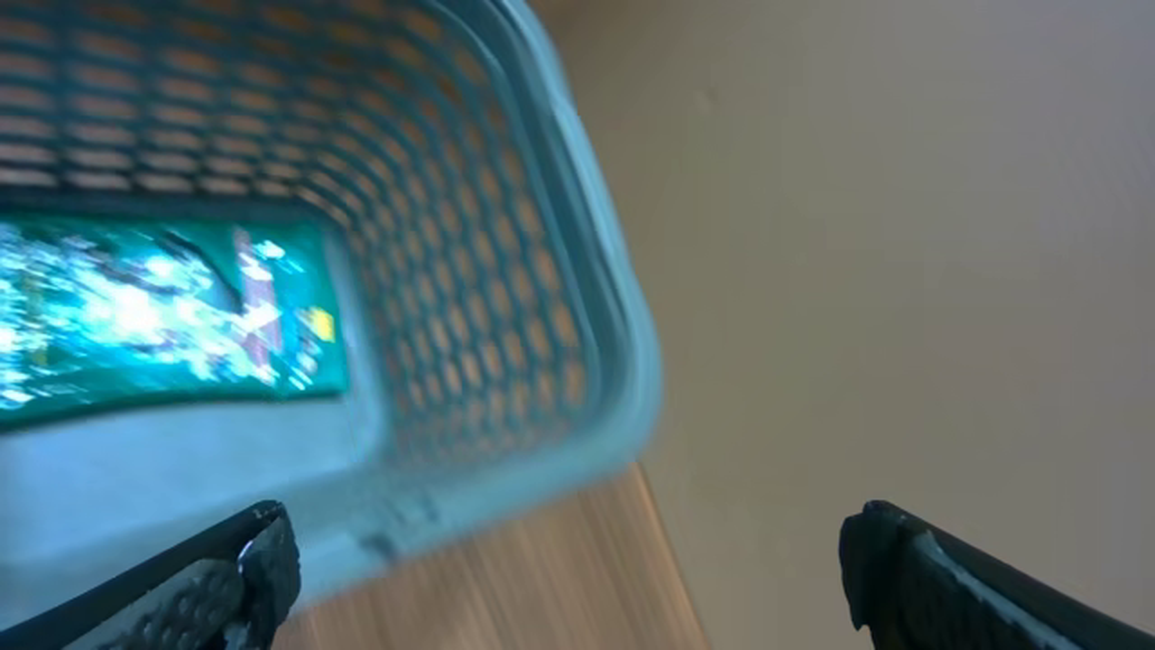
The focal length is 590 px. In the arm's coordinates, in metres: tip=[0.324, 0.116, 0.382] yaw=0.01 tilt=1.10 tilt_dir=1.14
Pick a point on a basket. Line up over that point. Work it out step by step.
Basket: at (370, 114)
Where the gripper would land: (307, 576)
Gap right in the image ≈ 0.014 m
Gap up in the image ≈ 0.304 m
Image right, in the arm's axes = (cos(yaw), sin(yaw)) = (cos(0.01), sin(0.01)) = (1.000, 0.010)
Image up, in the arm's axes = (-sin(yaw), cos(yaw)) = (-0.010, 1.000)
Move = gap right * image right + gap up * image up = 0.014 * (1.000, 0.010) + 0.304 * (-0.010, 1.000) = (0.011, 0.304) m
New position = tip + move = (0.324, 0.116) + (0.011, 0.304) = (0.335, 0.420) m
Distance to move = sqrt(0.011^2 + 0.304^2) = 0.304 m
Lined up before moving (within 0.02 m)? 0.304 >= 0.02, so no
